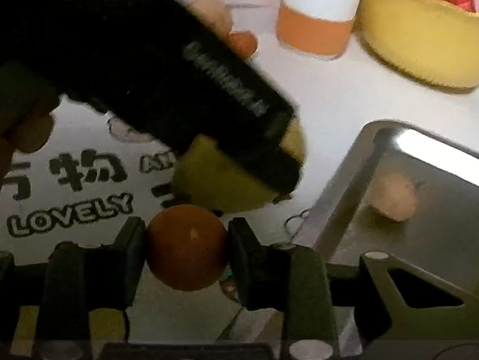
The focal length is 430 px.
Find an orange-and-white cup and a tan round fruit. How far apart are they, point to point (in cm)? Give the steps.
Orange-and-white cup: at (319, 1), depth: about 38.3 cm
Tan round fruit: at (186, 238), depth: about 12.5 cm
Offset across the image: about 19.9 cm
Depth offset = 38.3 - 12.5 = 25.8 cm
Straight-line distance = sqrt(offset across the image^2 + depth offset^2) = sqrt(19.9^2 + 25.8^2) = 32.6 cm
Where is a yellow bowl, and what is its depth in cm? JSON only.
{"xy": [437, 42], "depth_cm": 36.2}
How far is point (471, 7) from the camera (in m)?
0.340
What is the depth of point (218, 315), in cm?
16.9
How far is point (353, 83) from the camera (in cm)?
38.8
